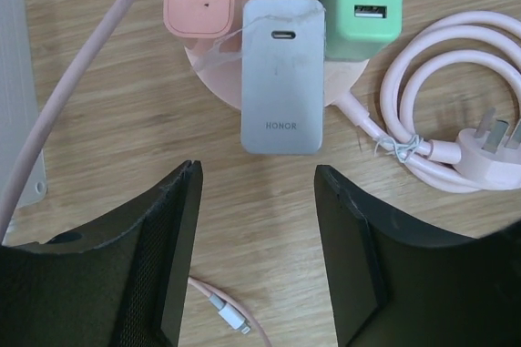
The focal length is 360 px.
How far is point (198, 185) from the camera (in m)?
0.149
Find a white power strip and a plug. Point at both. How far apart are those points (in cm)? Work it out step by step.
White power strip: pixel (4, 89), depth ≈ 18.3 cm
Plug: pixel (495, 159), depth ≈ 17.5 cm
Offset in the image plane ≈ 25.2 cm
Depth offset = 18.3 − 17.5 = 0.8 cm
Distance = √(offset in the image plane² + depth offset²) = √(25.2² + 0.8²) = 25.2 cm
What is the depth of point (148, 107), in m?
0.208
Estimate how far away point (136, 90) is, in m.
0.207
